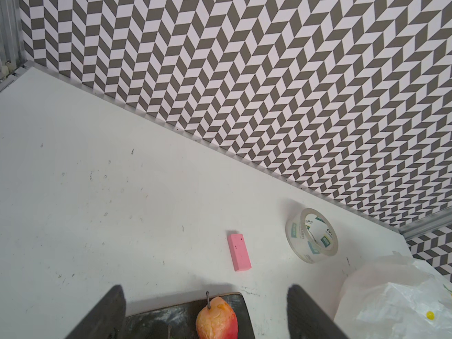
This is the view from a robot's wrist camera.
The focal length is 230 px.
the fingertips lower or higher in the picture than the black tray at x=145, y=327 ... higher
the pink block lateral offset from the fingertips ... right by 0.079 meters
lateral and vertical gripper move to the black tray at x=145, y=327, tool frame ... left by 0.066 meters, down by 0.226 meters
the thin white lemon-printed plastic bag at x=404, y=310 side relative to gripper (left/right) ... right
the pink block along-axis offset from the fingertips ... 0.264 meters
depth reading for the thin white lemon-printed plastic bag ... 0.342 meters
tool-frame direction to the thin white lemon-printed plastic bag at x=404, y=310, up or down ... down
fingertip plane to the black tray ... 0.116 meters
